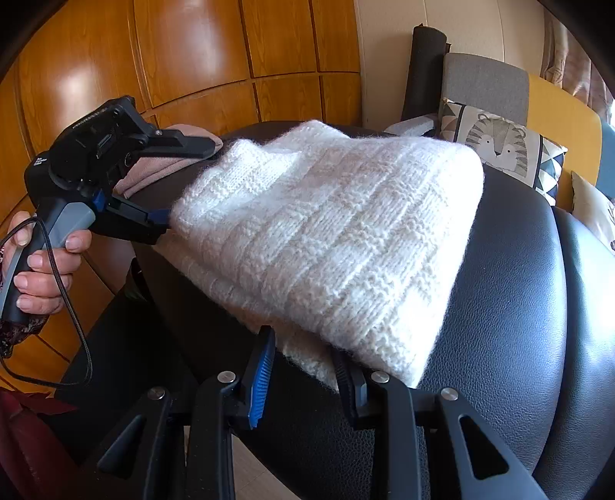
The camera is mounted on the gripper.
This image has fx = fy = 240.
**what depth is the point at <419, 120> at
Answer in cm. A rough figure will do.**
64 cm

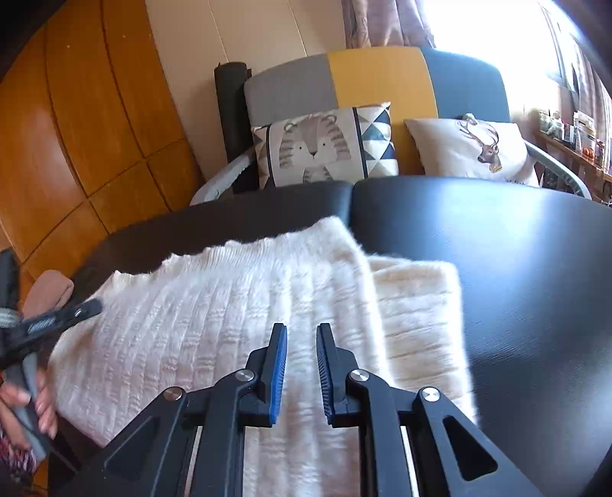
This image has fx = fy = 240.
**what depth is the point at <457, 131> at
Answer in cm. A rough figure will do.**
56 cm

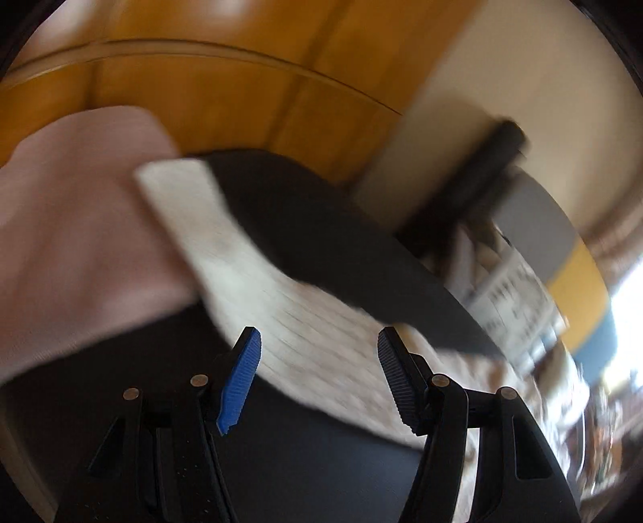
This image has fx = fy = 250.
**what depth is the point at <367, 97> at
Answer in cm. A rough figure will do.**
64 cm

